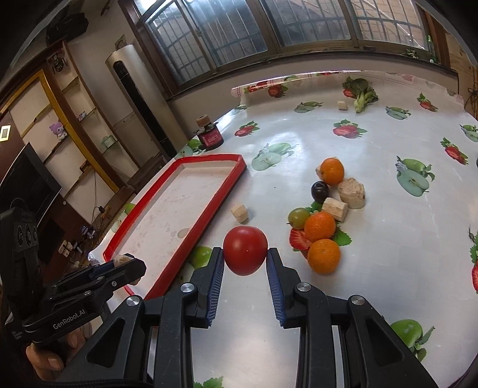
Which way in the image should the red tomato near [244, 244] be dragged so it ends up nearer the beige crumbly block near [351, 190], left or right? Right
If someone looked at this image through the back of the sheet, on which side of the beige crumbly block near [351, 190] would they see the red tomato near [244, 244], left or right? Right
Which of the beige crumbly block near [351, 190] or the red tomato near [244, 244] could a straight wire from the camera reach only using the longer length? The beige crumbly block
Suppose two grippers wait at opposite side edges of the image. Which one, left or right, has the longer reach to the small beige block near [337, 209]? Left
